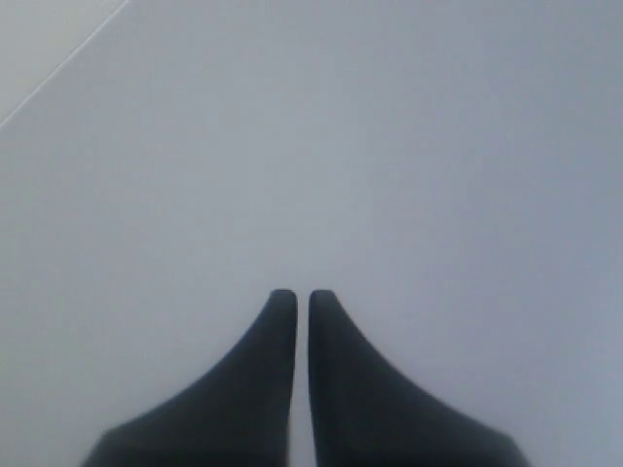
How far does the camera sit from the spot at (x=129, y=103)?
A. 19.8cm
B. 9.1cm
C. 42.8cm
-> C. 42.8cm
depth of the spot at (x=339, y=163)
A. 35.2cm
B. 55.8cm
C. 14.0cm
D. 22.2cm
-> A. 35.2cm
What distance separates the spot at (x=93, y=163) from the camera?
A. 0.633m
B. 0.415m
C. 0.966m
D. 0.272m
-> B. 0.415m
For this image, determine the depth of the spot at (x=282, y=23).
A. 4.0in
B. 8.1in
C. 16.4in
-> C. 16.4in
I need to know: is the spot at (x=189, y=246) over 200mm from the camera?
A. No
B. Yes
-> B. Yes
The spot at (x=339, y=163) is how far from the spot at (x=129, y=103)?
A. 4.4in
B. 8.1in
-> B. 8.1in
